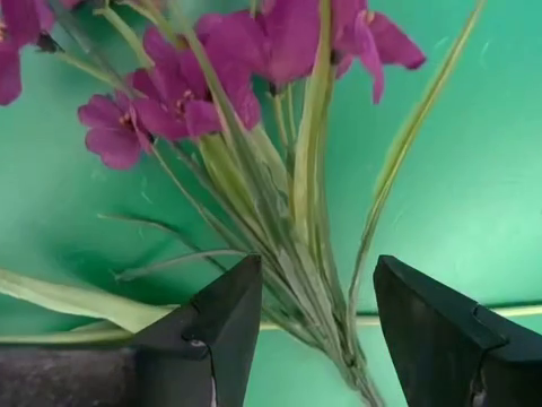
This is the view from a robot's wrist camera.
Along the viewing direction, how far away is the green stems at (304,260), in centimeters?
Its depth is about 14.2 cm.
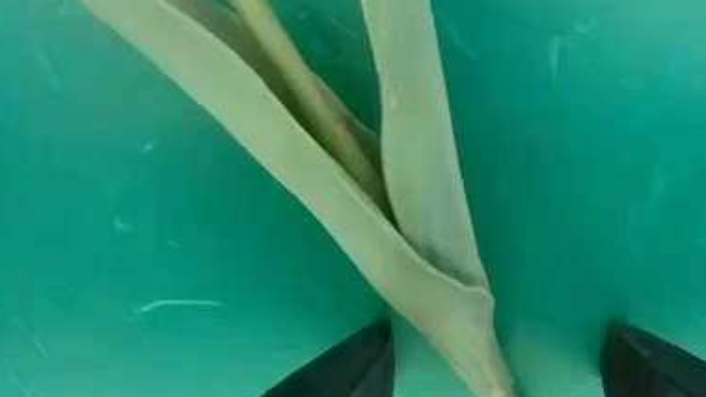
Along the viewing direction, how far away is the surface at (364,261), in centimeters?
Its depth is about 10.1 cm.
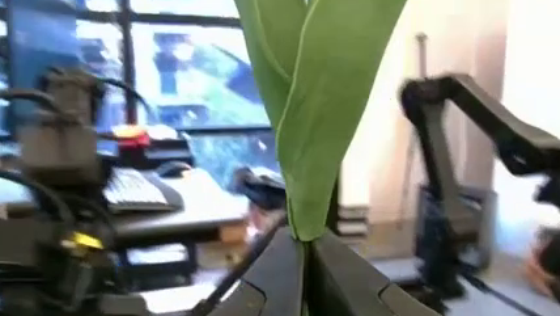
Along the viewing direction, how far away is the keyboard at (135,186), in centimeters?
Its depth is about 113.9 cm.
